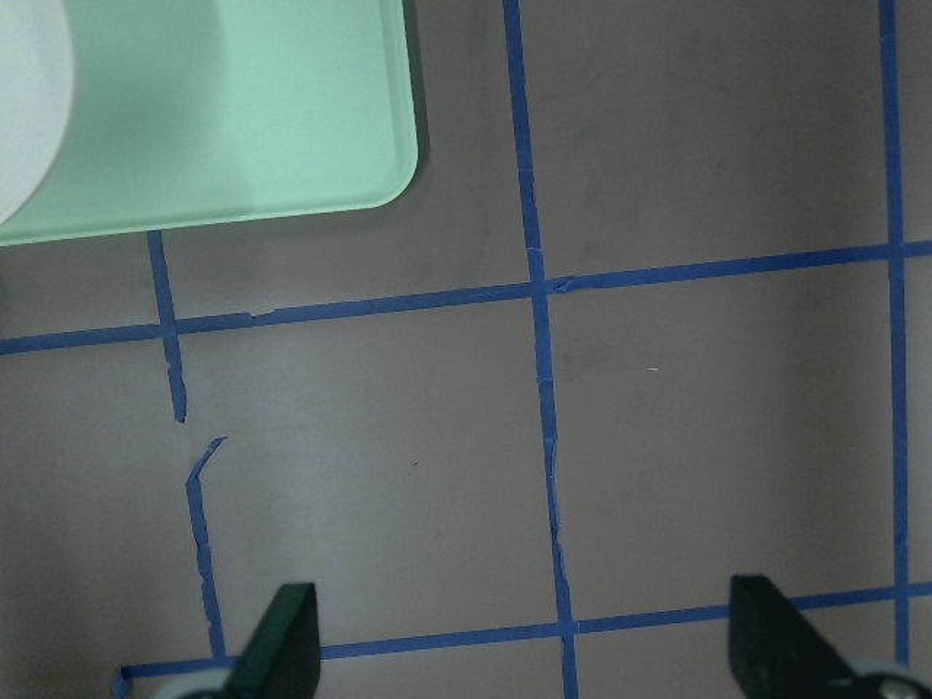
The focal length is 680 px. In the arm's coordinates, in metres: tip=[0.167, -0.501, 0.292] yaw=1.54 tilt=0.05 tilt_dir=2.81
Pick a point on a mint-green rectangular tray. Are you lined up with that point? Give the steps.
Mint-green rectangular tray: pixel (224, 109)
Spot straight below the gripper: (484, 412)
Offset right in the picture ≈ -0.160 m
Offset up in the picture ≈ 0.197 m
Picture right, in the arm's axes = (cos(yaw), sin(yaw)) = (cos(1.54), sin(1.54)) = (0.031, 1.000)
Picture up, in the arm's axes = (-sin(yaw), cos(yaw)) = (-1.000, 0.031)
Move = offset right * picture right + offset up * picture up = -0.160 * (0.031, 1.000) + 0.197 * (-1.000, 0.031) = (-0.202, -0.154) m
New position = tip + move = (0.167, -0.501) + (-0.202, -0.154) = (-0.035, -0.655) m
Distance to move = sqrt((-0.202)^2 + (-0.154)^2) = 0.254 m
Lined up (within 0.02 m)? 0.254 >= 0.02, so no
